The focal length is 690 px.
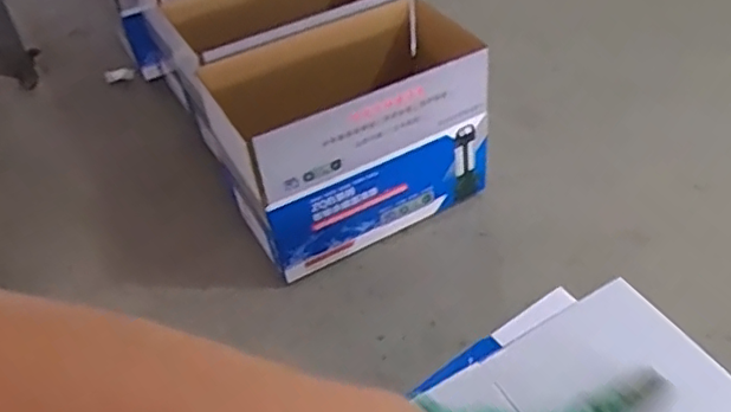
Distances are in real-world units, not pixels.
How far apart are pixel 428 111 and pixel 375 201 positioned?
0.539 ft

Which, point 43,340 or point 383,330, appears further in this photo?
point 383,330

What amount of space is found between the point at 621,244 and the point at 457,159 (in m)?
0.288

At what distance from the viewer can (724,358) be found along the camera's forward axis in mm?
934

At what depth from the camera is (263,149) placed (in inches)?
35.92

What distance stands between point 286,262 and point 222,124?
10.15 inches

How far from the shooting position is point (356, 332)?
40.39 inches

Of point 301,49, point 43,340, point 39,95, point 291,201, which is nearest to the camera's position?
point 43,340

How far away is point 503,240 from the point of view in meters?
1.105

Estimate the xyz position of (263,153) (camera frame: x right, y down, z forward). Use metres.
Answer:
(-0.135, -0.070, 0.916)

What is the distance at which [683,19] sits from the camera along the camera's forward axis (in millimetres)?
1472

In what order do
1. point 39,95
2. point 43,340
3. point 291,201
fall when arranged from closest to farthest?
point 43,340 < point 291,201 < point 39,95

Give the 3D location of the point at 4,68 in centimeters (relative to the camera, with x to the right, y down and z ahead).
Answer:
(-67.8, -25.9, 131.7)

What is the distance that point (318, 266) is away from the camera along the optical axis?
3.574 ft

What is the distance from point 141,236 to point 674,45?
1.178 m

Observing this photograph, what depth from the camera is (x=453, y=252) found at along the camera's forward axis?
110.5 cm

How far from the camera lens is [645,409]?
0.374 m

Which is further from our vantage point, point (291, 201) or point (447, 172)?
point (447, 172)

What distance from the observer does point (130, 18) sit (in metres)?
1.307

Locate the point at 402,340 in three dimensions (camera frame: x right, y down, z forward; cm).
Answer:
(5.5, 19.7, 101.3)

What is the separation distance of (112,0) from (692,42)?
1207 millimetres

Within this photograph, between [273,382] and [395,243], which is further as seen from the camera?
[395,243]

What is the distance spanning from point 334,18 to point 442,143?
10.60 inches
